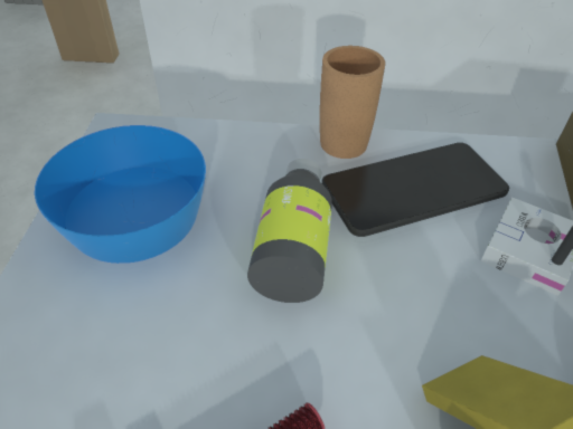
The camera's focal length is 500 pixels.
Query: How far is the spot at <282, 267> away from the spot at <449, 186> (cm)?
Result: 19.1
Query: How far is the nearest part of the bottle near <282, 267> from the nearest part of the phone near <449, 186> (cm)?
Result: 1.4
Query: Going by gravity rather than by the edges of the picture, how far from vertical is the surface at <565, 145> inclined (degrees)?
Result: 0
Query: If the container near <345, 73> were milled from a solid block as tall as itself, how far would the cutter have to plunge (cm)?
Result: 8.7
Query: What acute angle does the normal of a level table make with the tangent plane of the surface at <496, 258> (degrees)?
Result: 0
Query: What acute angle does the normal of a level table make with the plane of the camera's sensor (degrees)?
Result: 46
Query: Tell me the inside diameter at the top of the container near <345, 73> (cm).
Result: 4.6
